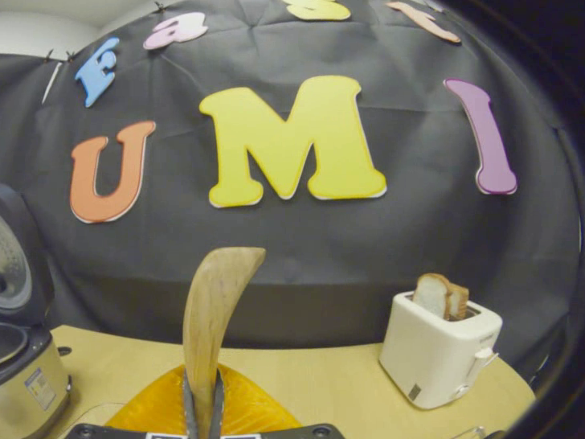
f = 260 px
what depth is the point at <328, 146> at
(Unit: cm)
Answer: Roughly 55 cm.
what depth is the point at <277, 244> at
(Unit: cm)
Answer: Roughly 56 cm.
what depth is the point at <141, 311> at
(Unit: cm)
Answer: Roughly 60 cm.
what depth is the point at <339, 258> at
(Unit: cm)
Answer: Roughly 54 cm.
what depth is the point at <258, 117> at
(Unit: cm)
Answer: Roughly 59 cm.
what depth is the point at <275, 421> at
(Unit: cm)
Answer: Roughly 7 cm.
